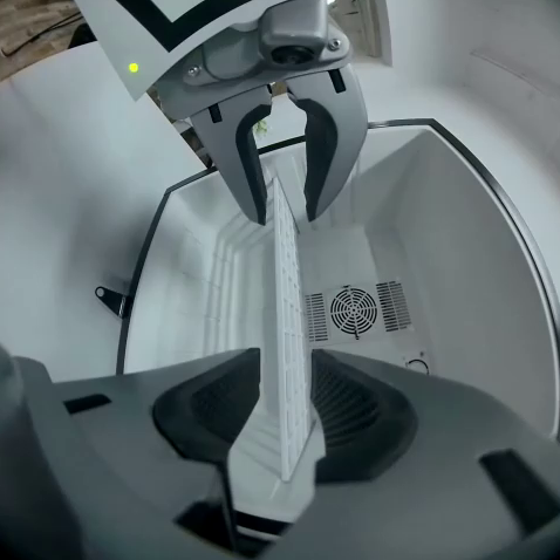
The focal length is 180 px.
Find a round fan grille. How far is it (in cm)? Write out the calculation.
Position in the image: (353, 307)
Opposite edges: (333, 300), (374, 321)
Apparent size = sqrt((374 - 333)^2 + (321 - 300)^2) = 46 px
True size: about 8.5 cm
Depth = focal length * true size / apparent size = 180 * 8.5 / 46 = 33.3 cm
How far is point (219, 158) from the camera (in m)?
0.091
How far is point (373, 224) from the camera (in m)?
0.357
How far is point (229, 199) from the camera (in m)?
0.294
